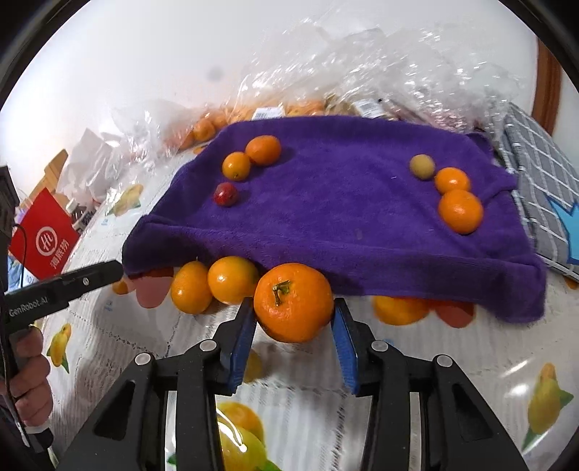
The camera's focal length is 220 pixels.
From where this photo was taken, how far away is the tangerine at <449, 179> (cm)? That's 16.4 cm.
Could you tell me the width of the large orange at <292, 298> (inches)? My estimate is 1.5 in.
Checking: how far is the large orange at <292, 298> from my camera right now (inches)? Approximately 3.9 in.
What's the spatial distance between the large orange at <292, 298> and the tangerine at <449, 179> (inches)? approx 7.1 in
